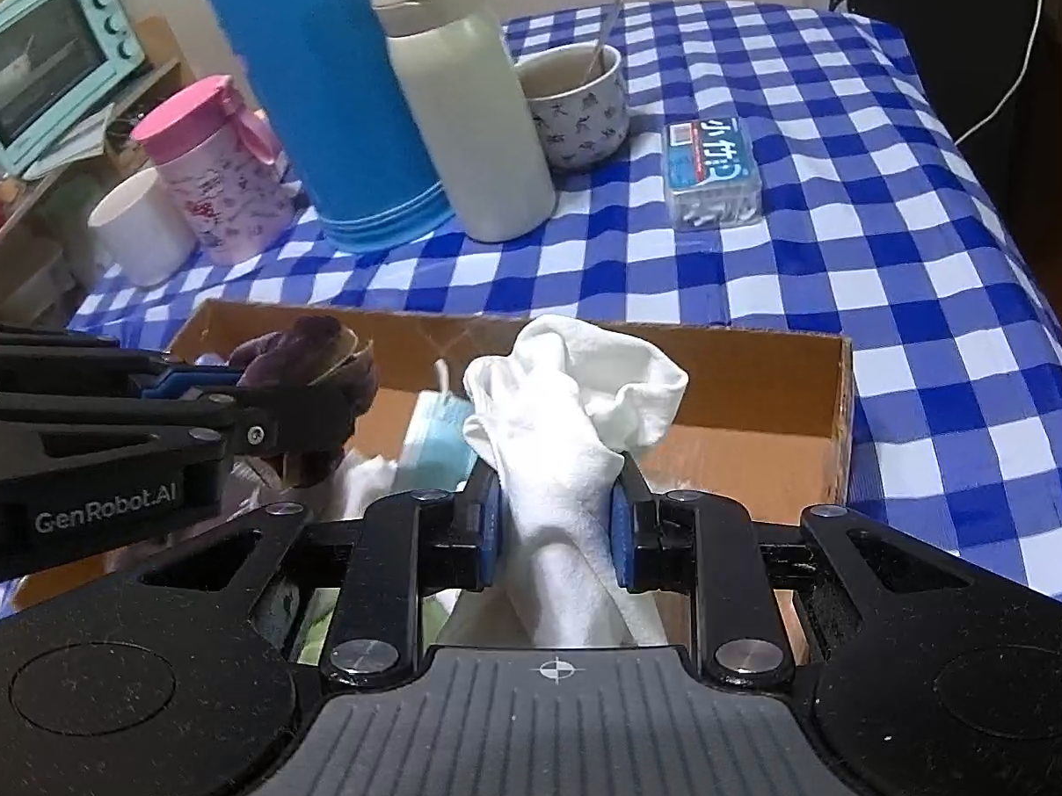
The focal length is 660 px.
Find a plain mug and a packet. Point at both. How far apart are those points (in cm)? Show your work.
Plain mug: at (136, 229), depth ~ 48.4 cm
Packet: at (712, 185), depth ~ 36.2 cm
Gap across the image ~ 45.1 cm
Depth gap = 48.4 - 36.2 = 12.2 cm
Total distance = sqrt(gap across the image**2 + depth gap**2) = sqrt(45.1**2 + 12.2**2) = 46.7 cm
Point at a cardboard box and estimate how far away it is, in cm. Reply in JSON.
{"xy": [743, 396], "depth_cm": 25.6}
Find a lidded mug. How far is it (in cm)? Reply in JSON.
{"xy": [215, 177], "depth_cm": 45.5}
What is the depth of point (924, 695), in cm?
4.6
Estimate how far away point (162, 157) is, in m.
0.43
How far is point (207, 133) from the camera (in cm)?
43.7
